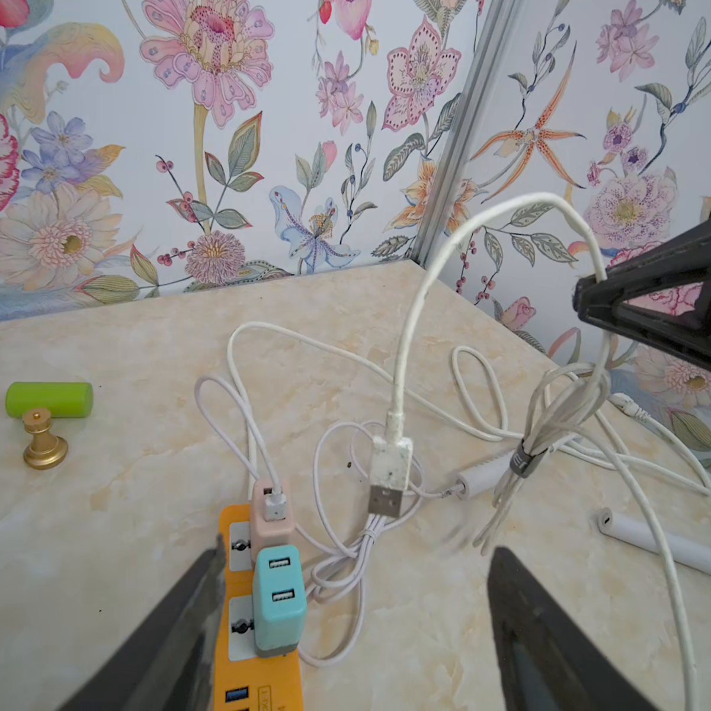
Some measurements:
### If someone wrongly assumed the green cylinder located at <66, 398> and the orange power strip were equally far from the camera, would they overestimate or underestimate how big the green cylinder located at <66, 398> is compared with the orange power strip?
Underestimate.

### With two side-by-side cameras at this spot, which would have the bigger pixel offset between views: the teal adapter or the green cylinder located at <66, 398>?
The teal adapter.

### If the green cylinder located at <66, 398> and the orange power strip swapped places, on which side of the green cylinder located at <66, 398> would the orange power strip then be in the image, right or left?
Left.

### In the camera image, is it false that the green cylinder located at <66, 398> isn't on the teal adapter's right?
No.

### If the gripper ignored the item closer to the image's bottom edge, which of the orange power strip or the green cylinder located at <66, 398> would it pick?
The green cylinder.

